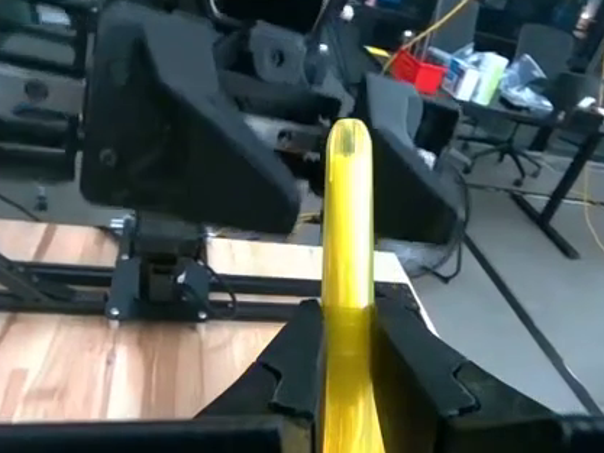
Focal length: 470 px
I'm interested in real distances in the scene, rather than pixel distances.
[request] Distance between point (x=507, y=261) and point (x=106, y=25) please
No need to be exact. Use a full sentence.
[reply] The actual distance between point (x=507, y=261) and point (x=106, y=25) is close to 286 cm.
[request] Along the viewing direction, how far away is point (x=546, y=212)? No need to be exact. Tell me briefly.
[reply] The camera's distance to point (x=546, y=212) comes out to 311 cm.
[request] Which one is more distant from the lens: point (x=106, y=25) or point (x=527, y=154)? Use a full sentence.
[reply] Of the pair point (x=106, y=25) and point (x=527, y=154), the one farther out is point (x=527, y=154).
